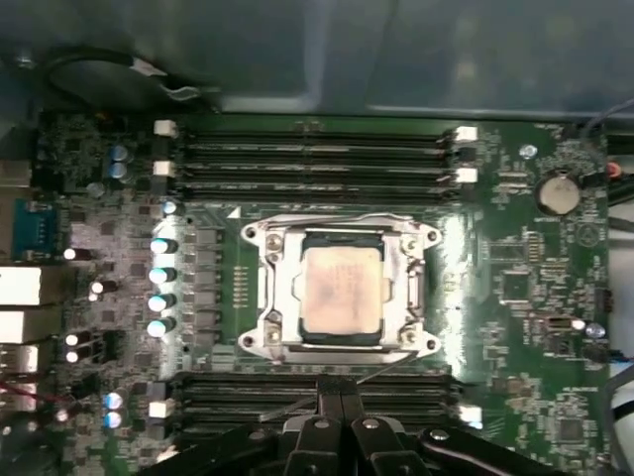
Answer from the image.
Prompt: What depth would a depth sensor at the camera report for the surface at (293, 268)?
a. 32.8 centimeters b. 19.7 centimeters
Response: b

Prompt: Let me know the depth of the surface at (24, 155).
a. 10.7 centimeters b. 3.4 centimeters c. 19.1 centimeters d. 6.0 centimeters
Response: c

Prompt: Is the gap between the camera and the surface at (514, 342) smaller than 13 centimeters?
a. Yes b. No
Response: b

